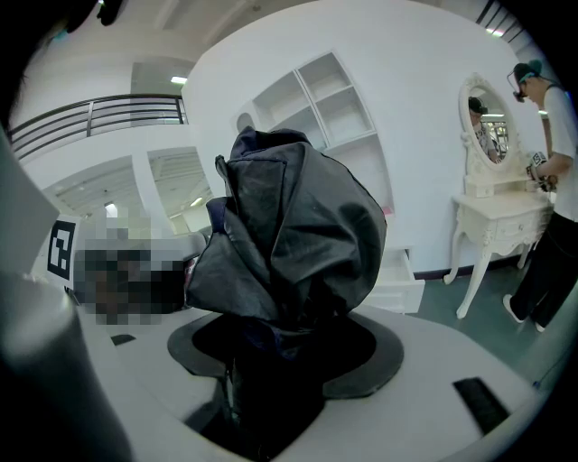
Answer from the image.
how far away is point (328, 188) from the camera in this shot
7.4 centimeters

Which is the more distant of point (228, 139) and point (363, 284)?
Point (228, 139)

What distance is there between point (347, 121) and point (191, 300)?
119.7 centimeters

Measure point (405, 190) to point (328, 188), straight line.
87.8 centimeters

